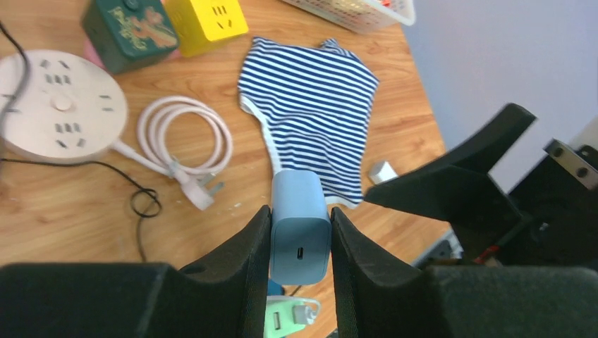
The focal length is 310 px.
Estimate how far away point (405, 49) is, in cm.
74.6
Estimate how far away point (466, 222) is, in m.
0.230
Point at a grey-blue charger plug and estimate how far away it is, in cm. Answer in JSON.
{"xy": [302, 227], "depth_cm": 12.7}
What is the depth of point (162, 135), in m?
0.326
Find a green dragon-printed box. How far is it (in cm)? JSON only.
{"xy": [127, 26], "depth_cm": 25.5}
